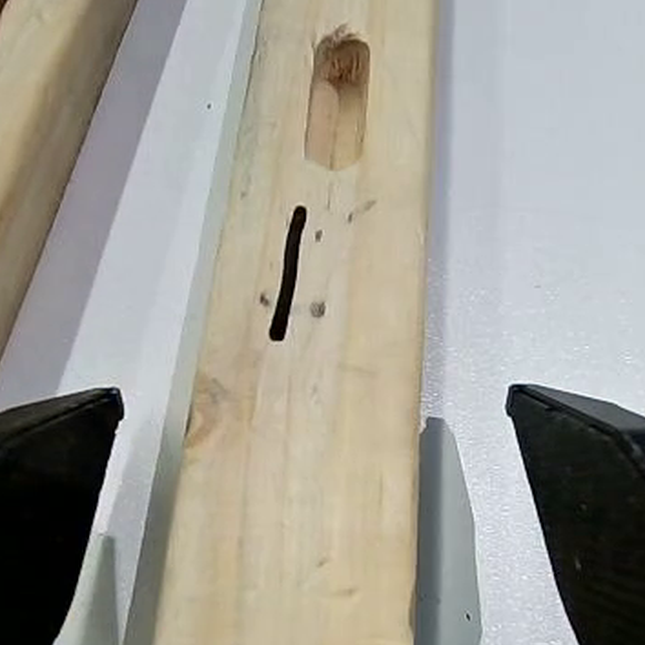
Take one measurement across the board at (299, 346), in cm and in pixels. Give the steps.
Real size ≈ 3.9 cm
Edge pixels: (203, 341), (419, 354)
Size in pixels = √((419 − 203)² + (354 − 341)²) = 216 px
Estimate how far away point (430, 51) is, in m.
0.122
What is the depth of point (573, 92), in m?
0.150
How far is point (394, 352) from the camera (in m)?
0.097
